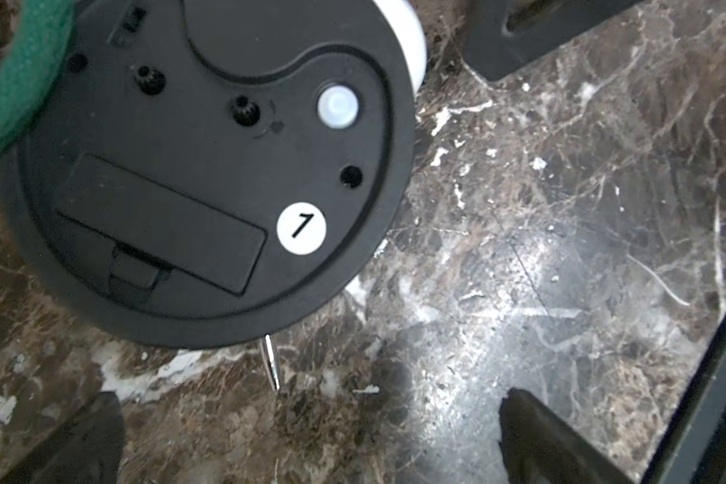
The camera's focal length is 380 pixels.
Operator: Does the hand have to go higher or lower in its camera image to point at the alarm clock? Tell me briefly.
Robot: Up, in its own frame.
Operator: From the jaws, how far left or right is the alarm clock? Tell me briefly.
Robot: I'd say 29 millimetres left.
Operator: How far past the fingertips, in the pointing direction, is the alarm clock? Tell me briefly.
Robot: 40 millimetres forward.
